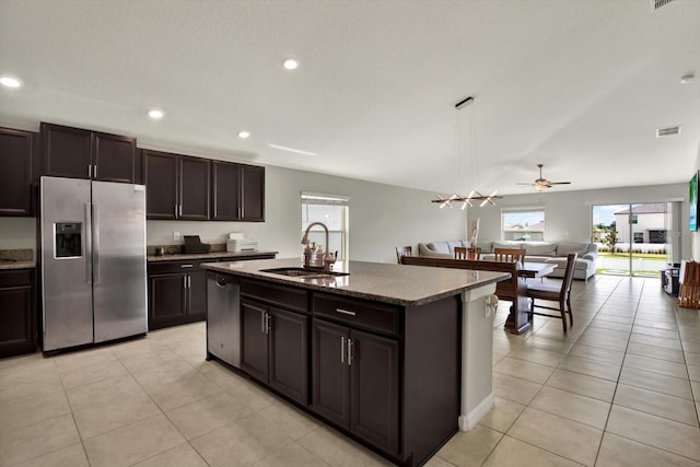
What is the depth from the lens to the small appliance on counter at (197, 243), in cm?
457.2
